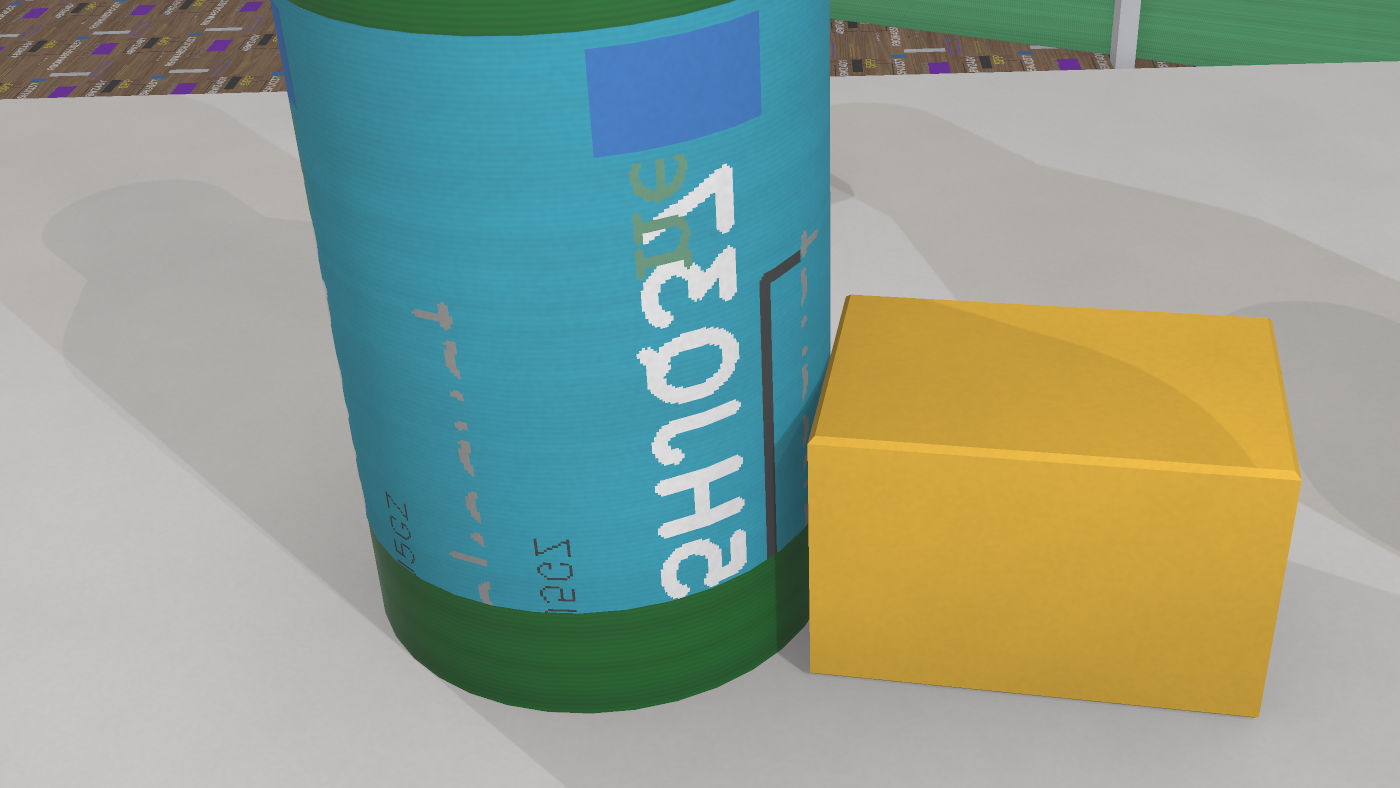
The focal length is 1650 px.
Which one is closer up, the spot at (219,197) or the spot at (419,628)?

spot at (419,628)

Of the block at (1051,502) and the spot at (606,32), which is a longer way from the camera?

block at (1051,502)

At what distance from the camera does the spot at (406,409) appear, in centimeters? Digits only.

17.6

Which of the spot at (852,313) or the spot at (183,272) is the shorter distance from the camera?

spot at (852,313)

What depth would a depth sensor at the camera report for the spot at (523,224), in centimeters? Digits only.

15.8

